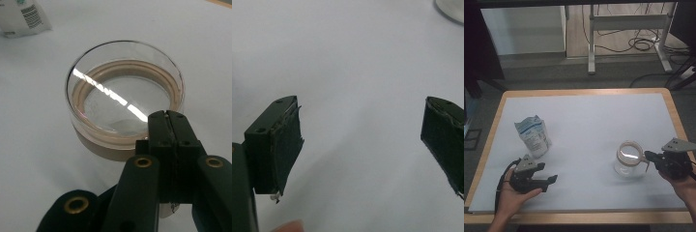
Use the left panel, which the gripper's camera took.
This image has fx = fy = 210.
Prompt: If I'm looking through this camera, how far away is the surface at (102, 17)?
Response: ~397 mm.

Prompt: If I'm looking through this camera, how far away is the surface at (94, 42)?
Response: ~353 mm.

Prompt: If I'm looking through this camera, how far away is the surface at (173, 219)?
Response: ~181 mm.

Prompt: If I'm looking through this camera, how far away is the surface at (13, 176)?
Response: ~229 mm.

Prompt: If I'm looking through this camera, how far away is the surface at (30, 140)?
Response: ~252 mm.

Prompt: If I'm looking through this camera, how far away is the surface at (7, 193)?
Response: ~218 mm.

